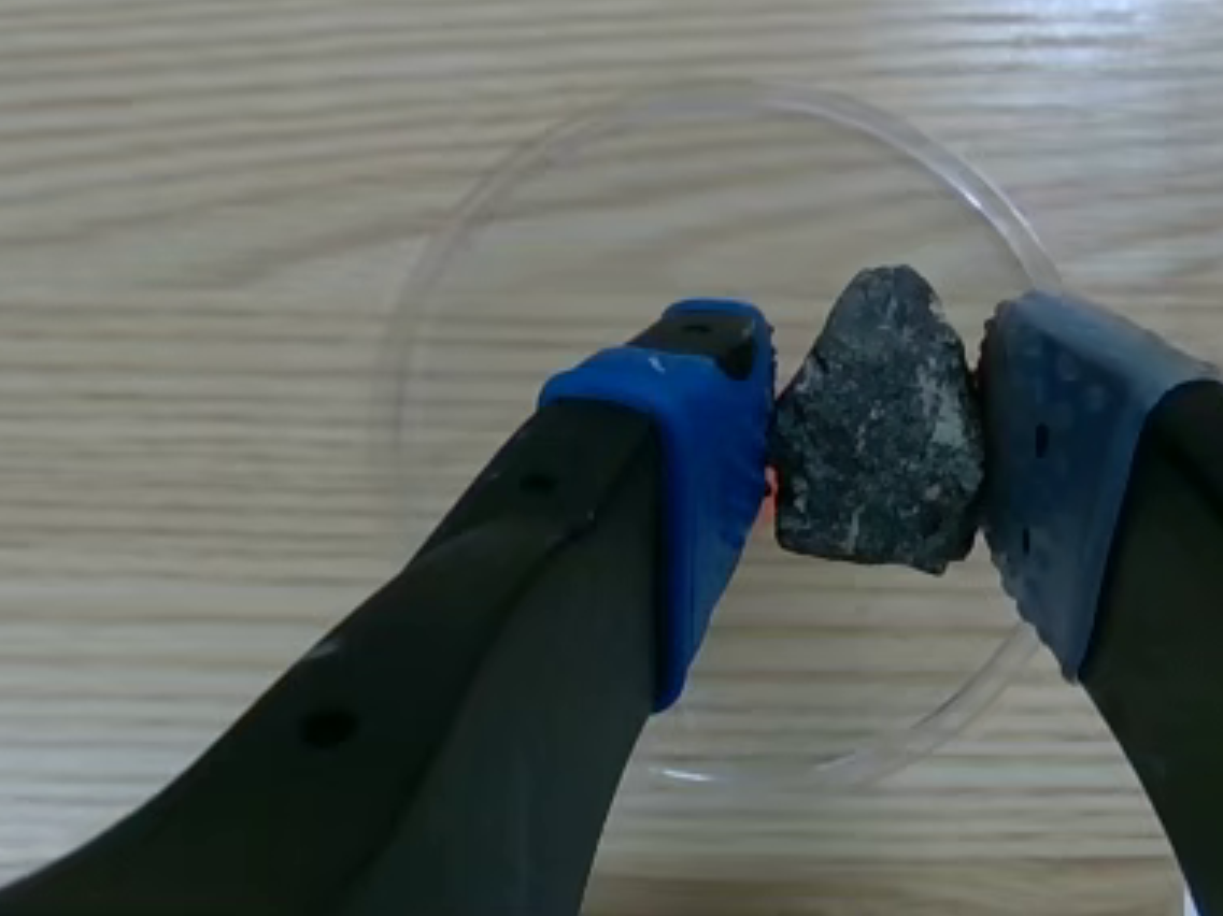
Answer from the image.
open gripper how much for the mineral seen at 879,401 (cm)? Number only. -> 2.2
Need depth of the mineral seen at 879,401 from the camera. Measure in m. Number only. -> 0.134
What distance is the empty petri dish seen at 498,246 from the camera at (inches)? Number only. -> 6.7
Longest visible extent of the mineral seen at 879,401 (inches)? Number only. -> 1.3
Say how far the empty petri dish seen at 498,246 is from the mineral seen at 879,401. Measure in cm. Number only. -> 6.3
